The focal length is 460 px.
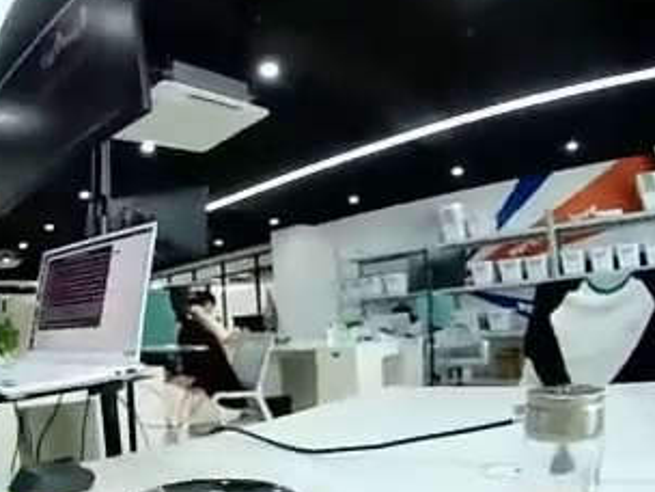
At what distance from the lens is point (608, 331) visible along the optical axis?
966 millimetres

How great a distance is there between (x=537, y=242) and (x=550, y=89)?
6.417ft

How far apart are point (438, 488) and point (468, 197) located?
214.60 inches

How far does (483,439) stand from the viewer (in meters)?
0.579

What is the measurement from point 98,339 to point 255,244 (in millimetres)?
5113

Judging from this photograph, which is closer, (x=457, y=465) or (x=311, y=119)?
(x=457, y=465)

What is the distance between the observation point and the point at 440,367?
3983 millimetres

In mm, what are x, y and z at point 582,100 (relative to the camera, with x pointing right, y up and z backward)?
(2708, 1558, -4030)

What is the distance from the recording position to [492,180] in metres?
5.312

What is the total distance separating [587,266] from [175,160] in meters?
4.463

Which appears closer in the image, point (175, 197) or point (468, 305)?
point (175, 197)

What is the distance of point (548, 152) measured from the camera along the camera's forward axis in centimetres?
490.8

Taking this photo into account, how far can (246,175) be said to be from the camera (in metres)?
5.094

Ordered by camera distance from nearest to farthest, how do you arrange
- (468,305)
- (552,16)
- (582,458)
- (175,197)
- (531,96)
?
(582,458), (175,197), (552,16), (531,96), (468,305)

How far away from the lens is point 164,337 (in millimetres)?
1748

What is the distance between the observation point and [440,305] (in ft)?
12.633

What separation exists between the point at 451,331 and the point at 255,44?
2897 mm

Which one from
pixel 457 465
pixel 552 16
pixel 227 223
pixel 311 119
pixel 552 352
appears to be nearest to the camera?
pixel 457 465

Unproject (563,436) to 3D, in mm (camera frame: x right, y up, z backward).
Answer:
(140, -98, -217)

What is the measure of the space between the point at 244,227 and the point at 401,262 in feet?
6.607

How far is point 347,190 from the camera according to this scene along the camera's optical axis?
5.836 m

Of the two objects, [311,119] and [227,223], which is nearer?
[311,119]

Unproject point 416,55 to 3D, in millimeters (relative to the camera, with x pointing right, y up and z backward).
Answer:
(774, 1526, -3400)
